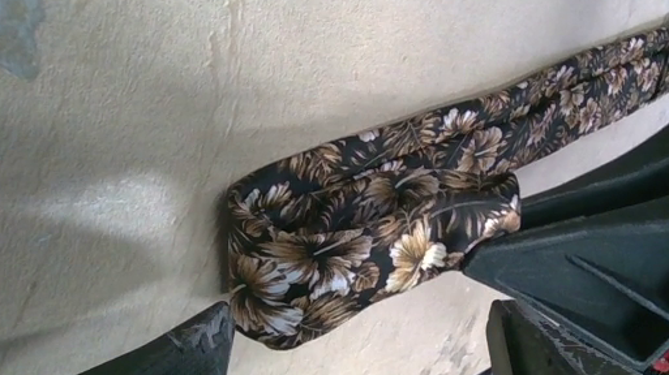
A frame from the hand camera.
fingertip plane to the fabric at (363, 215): 4.3 cm.
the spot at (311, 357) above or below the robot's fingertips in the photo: Below.
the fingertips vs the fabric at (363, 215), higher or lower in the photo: Lower.
